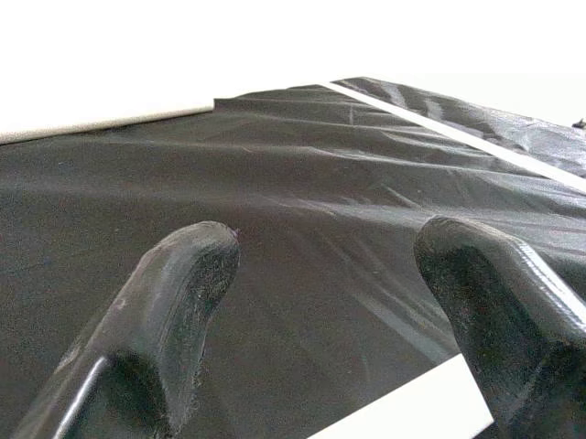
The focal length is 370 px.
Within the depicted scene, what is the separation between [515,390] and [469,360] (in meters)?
0.013

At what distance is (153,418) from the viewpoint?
6.4 cm

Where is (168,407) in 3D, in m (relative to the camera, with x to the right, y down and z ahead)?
(-0.022, 0.032, 0.063)

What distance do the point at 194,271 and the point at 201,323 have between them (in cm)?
1.3

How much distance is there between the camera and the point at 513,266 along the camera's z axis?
0.066 metres

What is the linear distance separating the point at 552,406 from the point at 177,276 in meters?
0.067

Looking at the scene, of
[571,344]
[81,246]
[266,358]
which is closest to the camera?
[571,344]

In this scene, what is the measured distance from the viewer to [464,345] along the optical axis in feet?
0.262

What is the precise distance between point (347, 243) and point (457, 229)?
234mm

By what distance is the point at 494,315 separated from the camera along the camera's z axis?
0.070 m

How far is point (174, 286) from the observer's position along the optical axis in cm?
6.6

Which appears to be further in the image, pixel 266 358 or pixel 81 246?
pixel 81 246

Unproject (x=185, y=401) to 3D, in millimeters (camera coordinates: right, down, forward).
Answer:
(-21, 34, 69)

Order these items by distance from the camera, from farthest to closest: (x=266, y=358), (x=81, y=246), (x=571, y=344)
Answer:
1. (x=81, y=246)
2. (x=266, y=358)
3. (x=571, y=344)

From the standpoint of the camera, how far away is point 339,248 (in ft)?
1.012

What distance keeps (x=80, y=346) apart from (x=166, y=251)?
0.074 ft

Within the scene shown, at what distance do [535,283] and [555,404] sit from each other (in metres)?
0.019

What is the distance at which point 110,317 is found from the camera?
0.060 m

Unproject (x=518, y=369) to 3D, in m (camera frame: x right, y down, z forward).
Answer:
(0.039, 0.026, 0.064)

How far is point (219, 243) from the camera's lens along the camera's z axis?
85 millimetres

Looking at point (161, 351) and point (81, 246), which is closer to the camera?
point (161, 351)

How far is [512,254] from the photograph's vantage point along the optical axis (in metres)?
0.067

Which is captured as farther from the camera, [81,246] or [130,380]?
[81,246]
